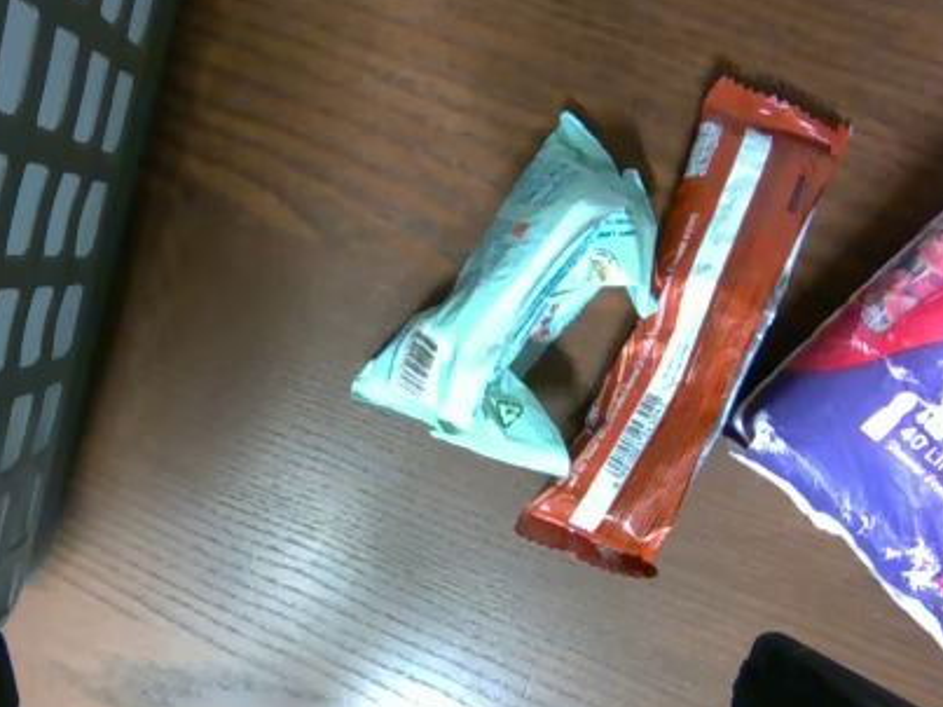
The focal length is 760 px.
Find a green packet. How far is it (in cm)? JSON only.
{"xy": [567, 242], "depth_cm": 23.9}
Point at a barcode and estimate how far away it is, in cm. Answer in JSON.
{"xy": [422, 347], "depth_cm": 26.0}
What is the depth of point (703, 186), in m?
0.252
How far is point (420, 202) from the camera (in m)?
0.290
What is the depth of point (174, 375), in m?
0.315
